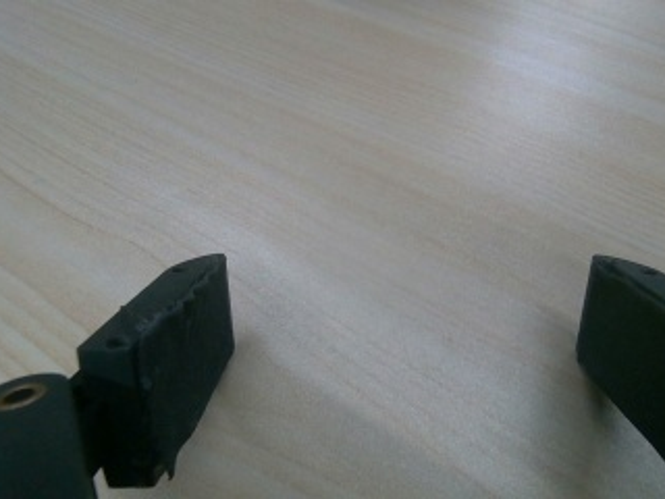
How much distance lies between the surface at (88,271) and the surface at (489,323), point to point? About 10.1 centimeters apart.
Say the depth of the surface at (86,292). 11.6 centimeters or so.
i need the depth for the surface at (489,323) Around 10.6 centimeters.
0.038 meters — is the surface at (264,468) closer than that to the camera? no
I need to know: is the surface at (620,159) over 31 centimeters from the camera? no
